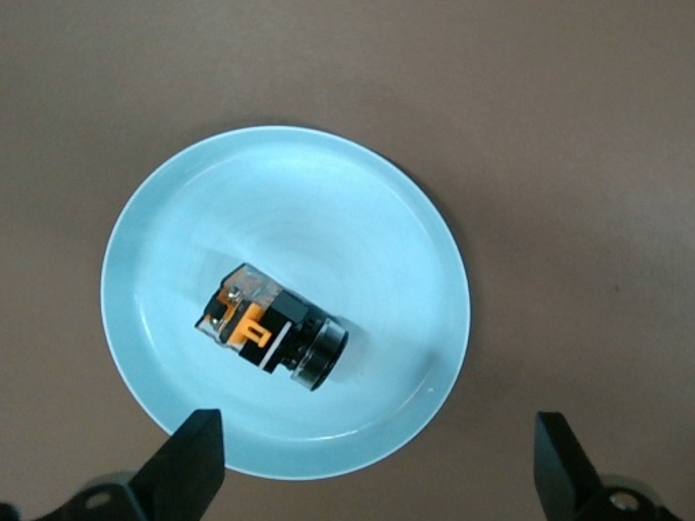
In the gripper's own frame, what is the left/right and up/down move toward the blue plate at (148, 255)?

12.6 centimeters to the left / 4.5 centimeters up.

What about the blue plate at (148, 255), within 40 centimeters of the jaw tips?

Yes.

